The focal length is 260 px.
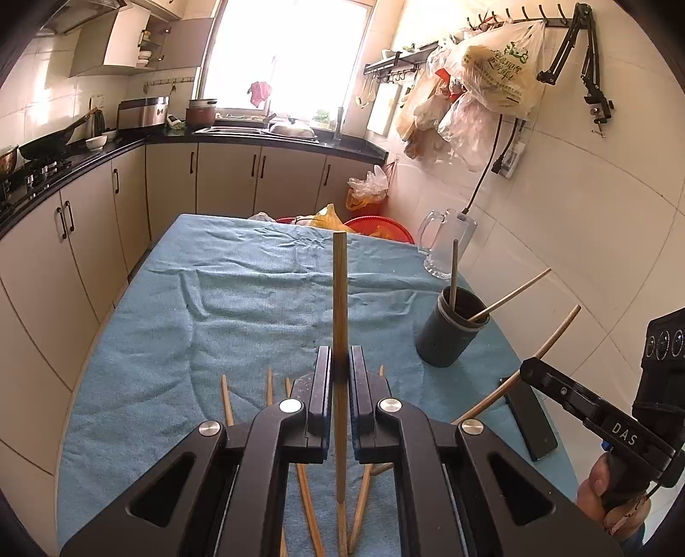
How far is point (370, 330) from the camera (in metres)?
0.40

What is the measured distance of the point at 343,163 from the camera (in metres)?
1.39

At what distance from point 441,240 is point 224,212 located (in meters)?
1.31

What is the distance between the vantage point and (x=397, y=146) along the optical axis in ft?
4.16

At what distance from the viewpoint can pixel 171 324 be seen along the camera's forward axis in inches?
11.82

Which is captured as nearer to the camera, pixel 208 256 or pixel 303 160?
pixel 208 256

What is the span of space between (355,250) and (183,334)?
1.324 feet

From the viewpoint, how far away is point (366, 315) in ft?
1.39

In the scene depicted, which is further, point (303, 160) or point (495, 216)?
point (303, 160)

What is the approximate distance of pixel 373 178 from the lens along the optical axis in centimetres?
122.9

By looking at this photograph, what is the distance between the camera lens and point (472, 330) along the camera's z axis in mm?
318

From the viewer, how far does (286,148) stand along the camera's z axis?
1283 mm

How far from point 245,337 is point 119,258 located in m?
1.29

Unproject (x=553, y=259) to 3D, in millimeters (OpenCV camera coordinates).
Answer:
(492, -59, 462)

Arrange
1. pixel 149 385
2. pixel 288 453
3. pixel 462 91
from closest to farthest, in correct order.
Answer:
pixel 288 453 → pixel 149 385 → pixel 462 91

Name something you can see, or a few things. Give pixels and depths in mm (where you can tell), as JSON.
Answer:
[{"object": "wooden chopstick", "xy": [340, 300], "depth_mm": 113}, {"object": "cloth", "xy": [257, 300], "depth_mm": 386}, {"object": "dark round holder", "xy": [449, 334], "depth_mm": 332}, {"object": "glass mug", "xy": [445, 240]}]

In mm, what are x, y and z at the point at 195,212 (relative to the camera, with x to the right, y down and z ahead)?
(-883, -445, 1388)

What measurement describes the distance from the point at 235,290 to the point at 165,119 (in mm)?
1571
